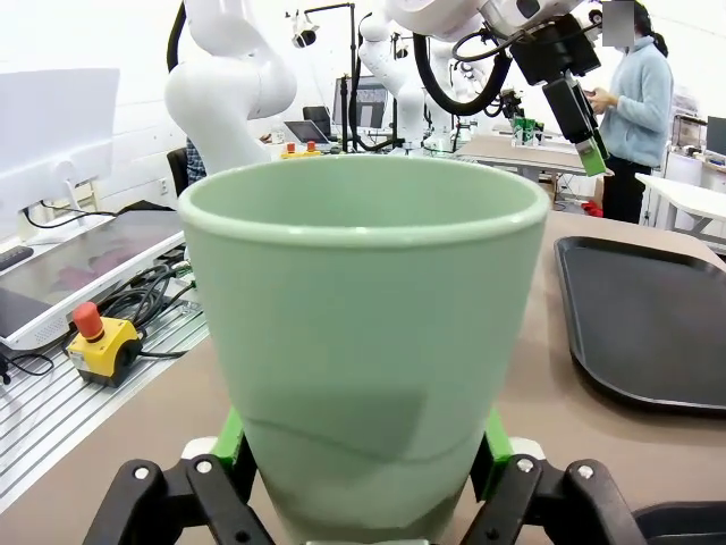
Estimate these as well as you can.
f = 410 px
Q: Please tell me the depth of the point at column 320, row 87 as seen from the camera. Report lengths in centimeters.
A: Its depth is about 389 cm.
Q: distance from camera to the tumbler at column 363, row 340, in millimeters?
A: 62 mm, roughly.
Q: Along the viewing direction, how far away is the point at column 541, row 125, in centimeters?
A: The point at column 541, row 125 sits about 175 cm away.
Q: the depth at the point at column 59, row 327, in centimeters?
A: It's about 53 cm away.
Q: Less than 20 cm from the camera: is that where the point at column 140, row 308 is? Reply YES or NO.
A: NO
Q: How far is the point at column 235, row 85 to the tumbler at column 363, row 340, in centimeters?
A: They're about 59 cm apart.
